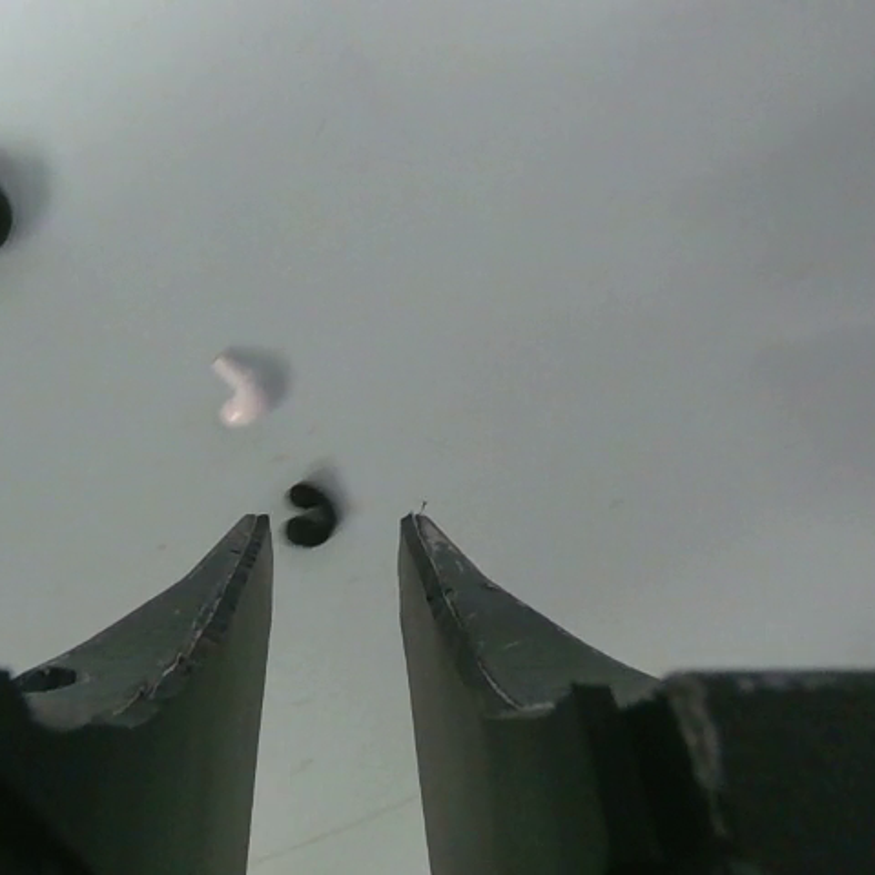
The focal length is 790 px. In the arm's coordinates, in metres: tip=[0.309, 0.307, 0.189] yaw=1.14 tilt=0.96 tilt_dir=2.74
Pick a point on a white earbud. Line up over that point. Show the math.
White earbud: pixel (248, 401)
Where the gripper would land: (356, 515)
Error right in the image ≈ -0.044 m
Error up in the image ≈ 0.047 m
Image right, in the arm's axes = (cos(yaw), sin(yaw)) = (cos(1.14), sin(1.14)) = (0.418, 0.909)
Image up, in the arm's axes = (-sin(yaw), cos(yaw)) = (-0.909, 0.418)
Move = error right · image right + error up · image up = -0.044 · (0.418, 0.909) + 0.047 · (-0.909, 0.418) = (-0.061, -0.020) m
Goal = tip + move = (0.309, 0.307) + (-0.061, -0.020) = (0.248, 0.287) m
Length of the move = √((-0.061)² + (-0.020)²) = 0.064 m
Lined up before the move (within 0.02 m)? 0.064 ≥ 0.02, so no
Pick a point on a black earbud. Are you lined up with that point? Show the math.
Black earbud: pixel (307, 529)
Where the gripper would land: (356, 515)
Error right in the image ≈ -0.019 m
Error up in the image ≈ -0.006 m
Image right, in the arm's axes = (cos(yaw), sin(yaw)) = (cos(1.14), sin(1.14)) = (0.418, 0.909)
Image up, in the arm's axes = (-sin(yaw), cos(yaw)) = (-0.909, 0.418)
Move = error right · image right + error up · image up = -0.019 · (0.418, 0.909) + (-0.006) · (-0.909, 0.418) = (-0.002, -0.020) m
Goal = tip + move = (0.309, 0.307) + (-0.002, -0.020) = (0.307, 0.287) m
Length of the move = √((-0.002)² + (-0.020)²) = 0.02010 m
Lined up (within 0.02 m)? 0.02010 ≥ 0.02, so no
